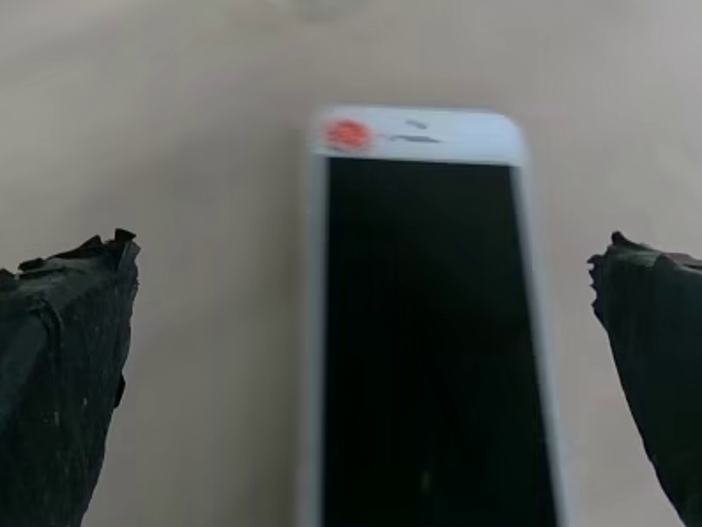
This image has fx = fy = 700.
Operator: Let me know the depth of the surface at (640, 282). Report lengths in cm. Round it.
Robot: 9 cm
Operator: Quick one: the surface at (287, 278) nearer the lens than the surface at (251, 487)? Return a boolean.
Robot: False
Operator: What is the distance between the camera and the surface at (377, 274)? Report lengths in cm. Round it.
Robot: 16 cm
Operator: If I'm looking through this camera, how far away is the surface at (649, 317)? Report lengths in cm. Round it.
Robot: 9 cm
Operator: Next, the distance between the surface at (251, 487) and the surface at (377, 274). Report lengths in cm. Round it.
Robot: 5 cm
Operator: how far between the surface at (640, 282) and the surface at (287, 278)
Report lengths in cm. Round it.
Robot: 9 cm
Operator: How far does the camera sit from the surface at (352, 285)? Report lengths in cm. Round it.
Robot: 15 cm
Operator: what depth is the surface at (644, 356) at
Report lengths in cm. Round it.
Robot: 9 cm
